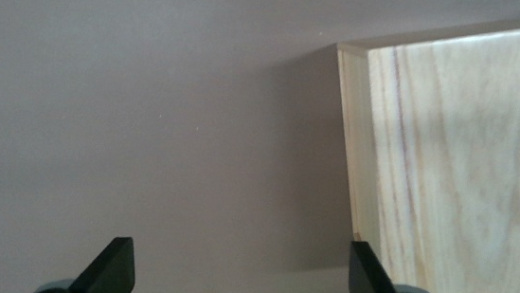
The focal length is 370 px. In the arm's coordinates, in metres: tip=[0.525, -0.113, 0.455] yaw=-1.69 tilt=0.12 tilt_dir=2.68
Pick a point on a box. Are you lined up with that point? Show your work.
Box: at (461, 166)
Spot straight below the gripper: (270, 103)
Gap right in the picture ≈ 0.220 m
Gap up in the picture ≈ -0.041 m
Picture right, in the arm's axes = (cos(yaw), sin(yaw)) = (cos(-1.69), sin(-1.69)) = (-0.119, -0.993)
Picture up, in the arm's axes = (-sin(yaw), cos(yaw)) = (0.993, -0.119)
Move = gap right × picture right + gap up × picture up = 0.220 × (-0.119, -0.993) + (-0.041) × (0.993, -0.119) = (-0.067, -0.214) m
Goal = tip + move = (0.525, -0.113) + (-0.067, -0.214) = (0.458, -0.327) m
Distance to move = √((-0.067)² + (-0.214)²) = 0.224 m
Lined up (within 0.02 m)? 0.224 ≥ 0.02, so no
